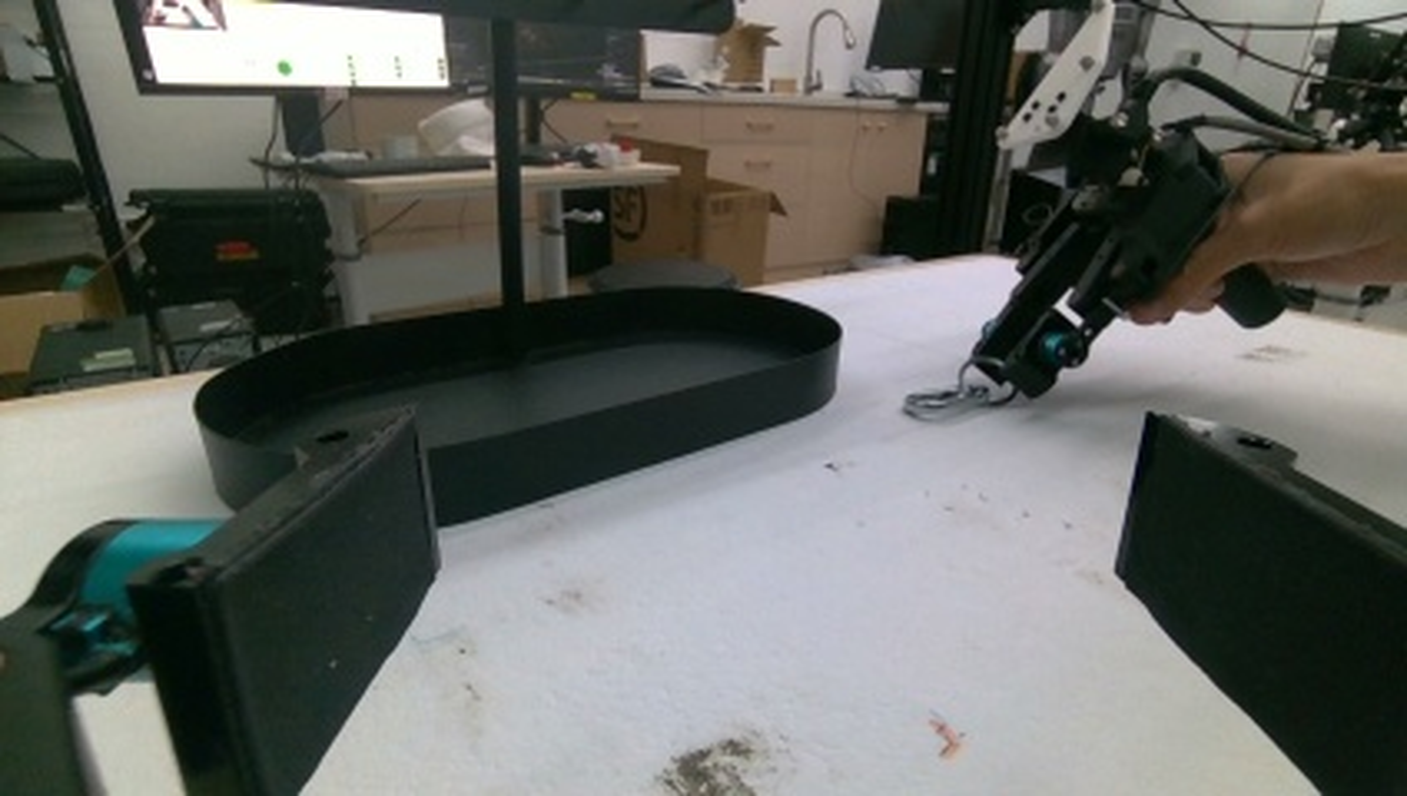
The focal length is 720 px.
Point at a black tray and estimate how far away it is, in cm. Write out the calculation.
Position in the image: (665, 412)
Edge pixels: (206, 453), (837, 365)
Apparent size = √((837 − 206)² + (453 − 365)²) = 637 px
Actual size ≈ 25.9 cm
Distance = focal length × actual size / apparent size = 720 × 25.9 / 637 = 29.3 cm
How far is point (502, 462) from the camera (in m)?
0.25
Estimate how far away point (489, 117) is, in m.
1.75
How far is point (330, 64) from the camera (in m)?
1.49
